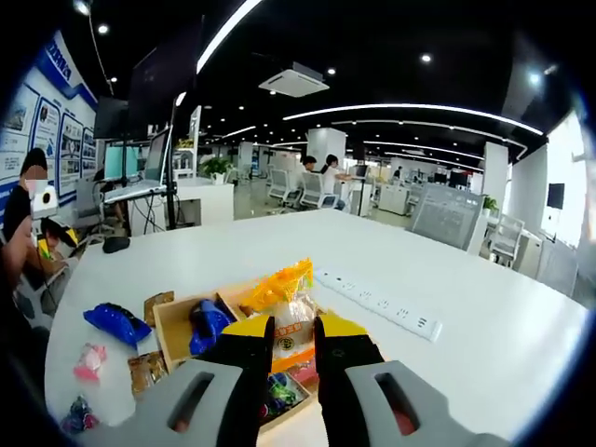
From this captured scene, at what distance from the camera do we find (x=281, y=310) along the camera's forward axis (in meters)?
0.105

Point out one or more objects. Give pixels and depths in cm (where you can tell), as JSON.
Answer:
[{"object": "clear snack packet", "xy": [284, 303]}, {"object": "wooden tray", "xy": [174, 331], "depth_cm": 20.5}, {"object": "white power strip", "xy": [377, 302], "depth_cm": 32.3}]

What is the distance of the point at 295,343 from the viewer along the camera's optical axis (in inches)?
4.00

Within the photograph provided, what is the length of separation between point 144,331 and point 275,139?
5623 millimetres

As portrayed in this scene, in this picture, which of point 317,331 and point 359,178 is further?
point 359,178

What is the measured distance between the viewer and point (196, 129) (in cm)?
281.1

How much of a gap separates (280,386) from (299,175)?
11.245ft

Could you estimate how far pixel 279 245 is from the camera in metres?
0.559

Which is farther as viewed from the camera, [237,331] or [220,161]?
[220,161]

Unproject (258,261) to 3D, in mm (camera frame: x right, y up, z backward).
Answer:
(-86, -80, -455)

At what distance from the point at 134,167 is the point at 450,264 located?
2.022 m

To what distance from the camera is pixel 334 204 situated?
3.041m

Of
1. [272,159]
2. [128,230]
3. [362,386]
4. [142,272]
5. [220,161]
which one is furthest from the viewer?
[272,159]

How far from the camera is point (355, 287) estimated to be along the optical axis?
1.223 feet

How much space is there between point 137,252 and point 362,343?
1.863 feet

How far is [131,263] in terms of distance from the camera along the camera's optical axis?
354mm

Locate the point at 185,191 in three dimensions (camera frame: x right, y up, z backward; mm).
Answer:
(-1083, 359, -1716)

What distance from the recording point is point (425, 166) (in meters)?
4.545
